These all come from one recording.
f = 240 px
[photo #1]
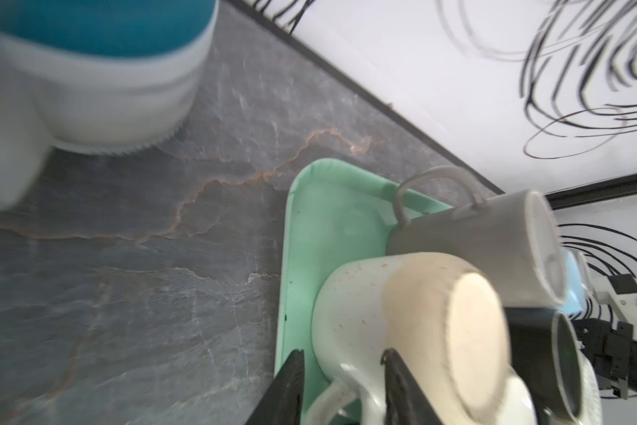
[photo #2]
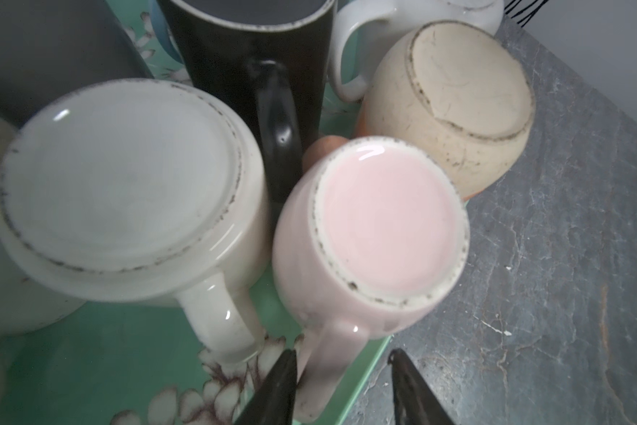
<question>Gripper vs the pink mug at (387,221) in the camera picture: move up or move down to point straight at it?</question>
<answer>up</answer>
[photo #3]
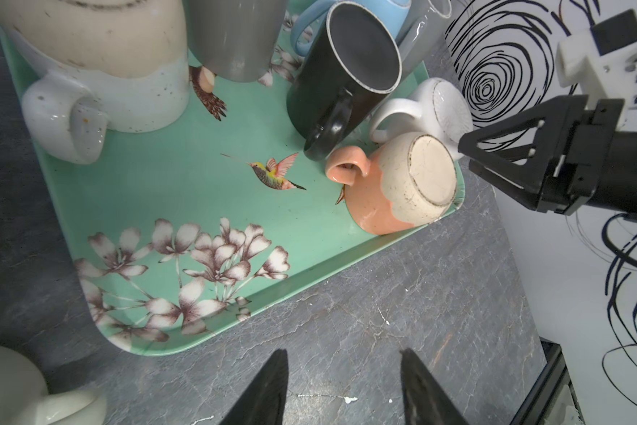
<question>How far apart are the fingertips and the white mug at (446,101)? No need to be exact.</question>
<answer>11 inches</answer>
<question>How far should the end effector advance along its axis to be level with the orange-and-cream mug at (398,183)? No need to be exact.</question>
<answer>6 inches</answer>
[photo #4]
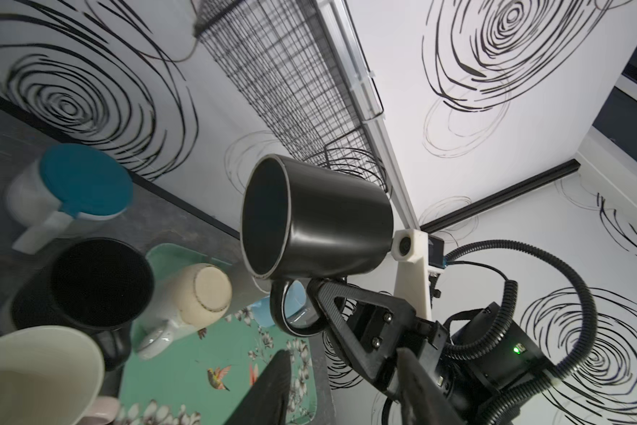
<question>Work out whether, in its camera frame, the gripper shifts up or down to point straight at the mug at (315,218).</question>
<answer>up</answer>
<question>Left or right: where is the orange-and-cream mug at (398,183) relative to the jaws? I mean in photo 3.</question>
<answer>right</answer>
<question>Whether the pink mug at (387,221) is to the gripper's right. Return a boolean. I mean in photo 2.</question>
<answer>true</answer>
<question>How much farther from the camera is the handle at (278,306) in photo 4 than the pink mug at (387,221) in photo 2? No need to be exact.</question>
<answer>4 inches</answer>
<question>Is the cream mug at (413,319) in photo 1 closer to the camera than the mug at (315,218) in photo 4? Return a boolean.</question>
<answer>true</answer>
